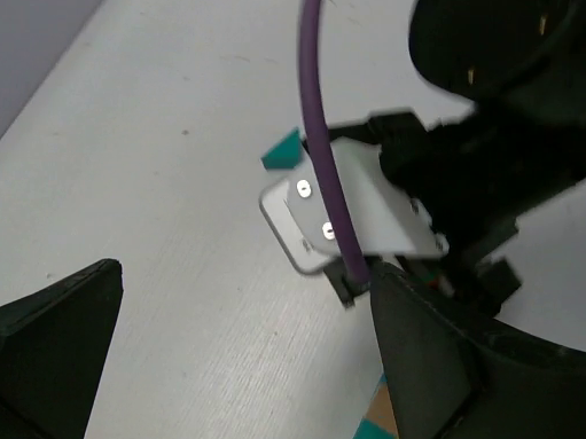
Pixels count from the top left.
How far does the spot at <76, 119> lie from the point of view of this shot?
Options: 108.1 cm | 50.8 cm
50.8 cm

How far is the spot at <110, 321> from where the picture was taken?
Options: 5.5 cm | 8.6 cm | 13.7 cm | 21.6 cm
13.7 cm

From this vantage point, how far off is the spot at <129, 406>?
Options: 38.6 cm | 26.6 cm
38.6 cm

What is the depth value of the spot at <45, 230>?
Options: 98.2 cm | 45.9 cm
45.9 cm

